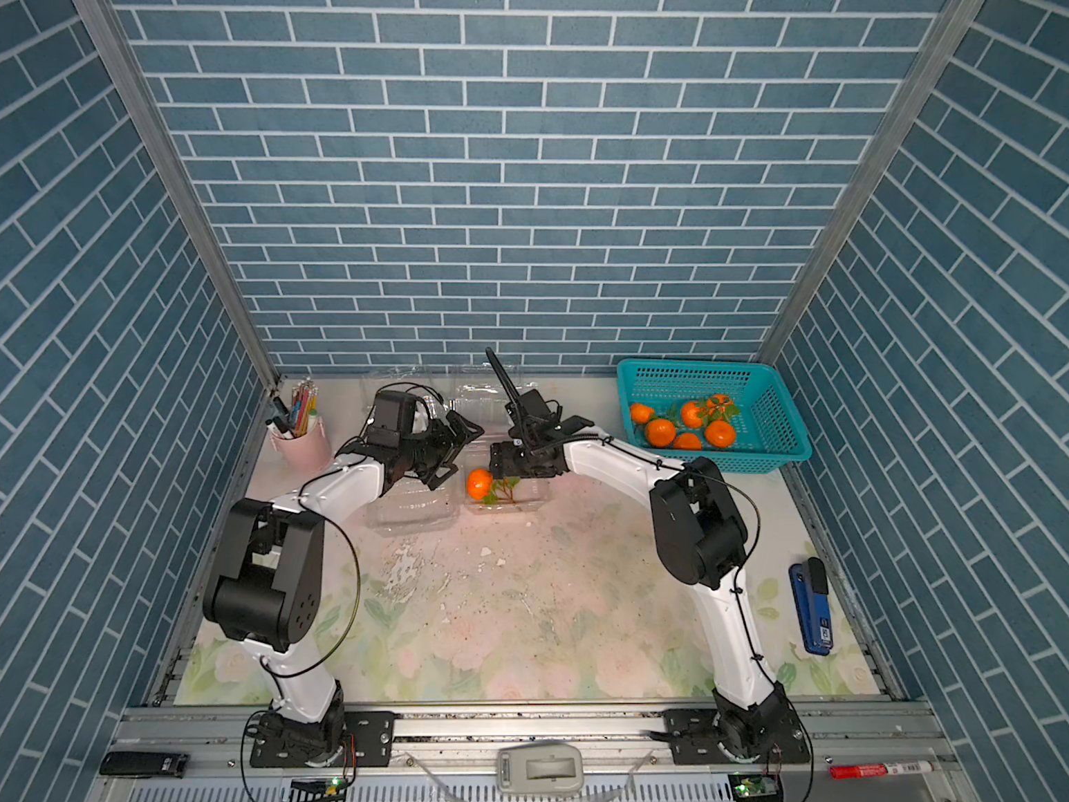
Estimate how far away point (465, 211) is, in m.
0.945
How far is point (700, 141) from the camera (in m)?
0.860
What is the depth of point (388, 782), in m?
0.720
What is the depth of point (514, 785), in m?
0.690
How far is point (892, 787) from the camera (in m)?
0.722
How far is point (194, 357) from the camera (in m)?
0.972
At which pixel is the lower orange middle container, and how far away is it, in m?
(720, 401), 1.104 m
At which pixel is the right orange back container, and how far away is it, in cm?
(719, 433), 107.9 cm
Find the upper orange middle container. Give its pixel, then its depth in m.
(691, 411), 1.096 m
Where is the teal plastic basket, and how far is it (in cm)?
(769, 436), 108.4 cm
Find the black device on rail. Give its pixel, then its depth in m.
(169, 764), 0.704 m
